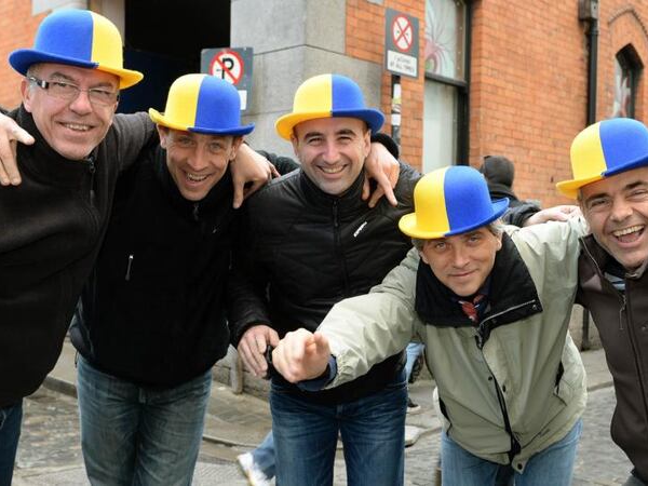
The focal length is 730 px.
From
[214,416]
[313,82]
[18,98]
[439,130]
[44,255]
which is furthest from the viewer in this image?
[18,98]

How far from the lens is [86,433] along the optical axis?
3.09 meters

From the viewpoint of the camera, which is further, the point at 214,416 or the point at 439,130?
the point at 439,130

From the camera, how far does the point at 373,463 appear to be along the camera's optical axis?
297 centimetres

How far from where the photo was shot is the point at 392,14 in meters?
6.61

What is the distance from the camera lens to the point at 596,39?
30.3 feet

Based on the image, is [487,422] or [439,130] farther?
[439,130]

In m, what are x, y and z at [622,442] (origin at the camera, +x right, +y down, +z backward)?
(1.04, 0.69, -2.49)

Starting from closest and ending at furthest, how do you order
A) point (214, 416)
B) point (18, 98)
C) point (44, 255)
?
point (44, 255) → point (214, 416) → point (18, 98)

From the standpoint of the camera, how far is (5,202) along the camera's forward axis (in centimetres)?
227

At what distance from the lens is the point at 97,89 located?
8.14ft

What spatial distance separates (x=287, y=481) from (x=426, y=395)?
3878mm

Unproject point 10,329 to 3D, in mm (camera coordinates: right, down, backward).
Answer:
(-1002, 278, -2386)

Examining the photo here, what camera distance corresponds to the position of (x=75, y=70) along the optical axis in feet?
7.99

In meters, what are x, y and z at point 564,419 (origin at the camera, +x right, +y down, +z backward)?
(0.94, 0.69, -2.80)

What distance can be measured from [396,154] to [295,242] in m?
0.64

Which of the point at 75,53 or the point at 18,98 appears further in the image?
the point at 18,98

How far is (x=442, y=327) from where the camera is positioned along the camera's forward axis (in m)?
2.69

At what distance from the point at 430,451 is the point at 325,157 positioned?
3202 mm

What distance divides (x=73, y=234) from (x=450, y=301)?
1.32 metres

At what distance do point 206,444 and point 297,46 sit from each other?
10.9 ft

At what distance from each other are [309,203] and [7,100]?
7.99 metres

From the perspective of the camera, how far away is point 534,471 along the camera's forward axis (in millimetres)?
2833
